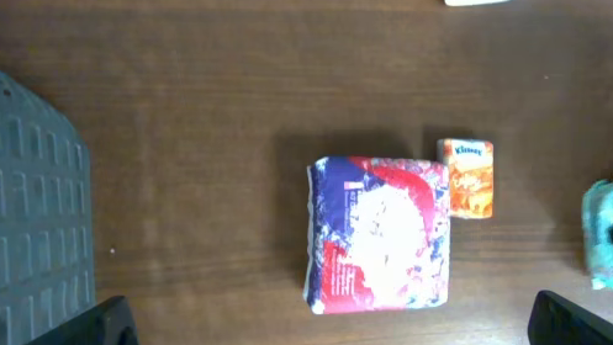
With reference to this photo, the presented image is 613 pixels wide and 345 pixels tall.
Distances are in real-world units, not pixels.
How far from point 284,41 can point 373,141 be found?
0.445 ft

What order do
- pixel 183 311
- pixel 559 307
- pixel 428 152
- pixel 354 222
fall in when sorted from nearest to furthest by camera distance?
pixel 559 307 < pixel 354 222 < pixel 183 311 < pixel 428 152

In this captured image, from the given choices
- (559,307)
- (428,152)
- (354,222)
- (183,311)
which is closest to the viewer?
(559,307)

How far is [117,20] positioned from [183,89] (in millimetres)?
92

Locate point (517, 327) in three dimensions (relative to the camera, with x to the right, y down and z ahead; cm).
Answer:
(22.1, 16.2, 40.0)

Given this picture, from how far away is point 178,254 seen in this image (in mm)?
386

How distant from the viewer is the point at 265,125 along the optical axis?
15.79 inches

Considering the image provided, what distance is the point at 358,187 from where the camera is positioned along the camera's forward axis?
1.128 ft

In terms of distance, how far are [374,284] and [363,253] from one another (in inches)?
1.12

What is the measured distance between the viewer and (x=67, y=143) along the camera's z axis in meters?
0.34

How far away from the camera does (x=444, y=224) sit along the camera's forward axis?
35.0 cm

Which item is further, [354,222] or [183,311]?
[183,311]

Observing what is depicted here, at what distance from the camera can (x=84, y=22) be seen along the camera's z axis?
1.307 feet

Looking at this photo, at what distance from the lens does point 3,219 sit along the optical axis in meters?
0.24

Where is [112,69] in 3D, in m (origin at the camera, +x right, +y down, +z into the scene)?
(-0.184, -0.099, 0.396)

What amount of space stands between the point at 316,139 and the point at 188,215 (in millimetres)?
143

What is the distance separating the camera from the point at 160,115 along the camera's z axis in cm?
39.6

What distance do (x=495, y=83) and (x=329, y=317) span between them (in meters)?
0.30

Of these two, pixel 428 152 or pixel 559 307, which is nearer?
pixel 559 307

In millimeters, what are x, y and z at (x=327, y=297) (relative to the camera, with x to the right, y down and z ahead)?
(18, 106, 338)

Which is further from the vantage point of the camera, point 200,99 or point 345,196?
point 200,99

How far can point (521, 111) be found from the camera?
420 millimetres
